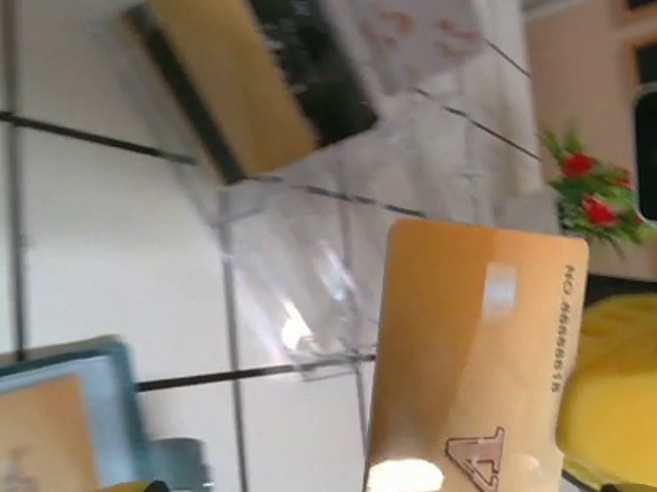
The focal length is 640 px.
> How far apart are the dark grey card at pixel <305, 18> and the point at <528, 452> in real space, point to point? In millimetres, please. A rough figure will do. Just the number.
209
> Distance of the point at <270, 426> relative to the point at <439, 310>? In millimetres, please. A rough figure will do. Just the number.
228
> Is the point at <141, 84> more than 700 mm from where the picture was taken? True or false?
False
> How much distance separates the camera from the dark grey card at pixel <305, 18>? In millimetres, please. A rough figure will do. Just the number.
271
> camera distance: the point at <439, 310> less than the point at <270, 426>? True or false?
True
